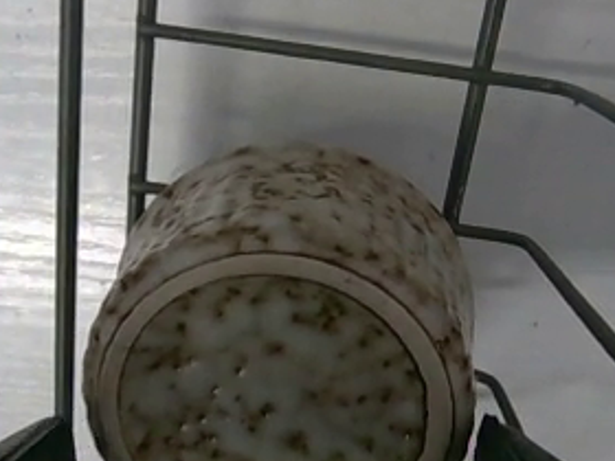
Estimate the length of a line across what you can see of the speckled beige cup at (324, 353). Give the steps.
True span: about 6.2 cm
Edge pixels: (84, 353), (471, 353)
Apparent span = 471 - 84 = 387 px
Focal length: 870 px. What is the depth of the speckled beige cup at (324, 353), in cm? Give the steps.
Distance = focal length * true span / apparent span = 870 * 6.2 / 387 = 13.9 cm
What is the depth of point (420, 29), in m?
0.174
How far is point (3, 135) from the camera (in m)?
0.187
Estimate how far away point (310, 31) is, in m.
0.175
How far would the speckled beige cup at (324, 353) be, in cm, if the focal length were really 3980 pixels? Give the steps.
Distance = focal length * true span / apparent span = 3980 * 6.2 / 387 = 63.8 cm
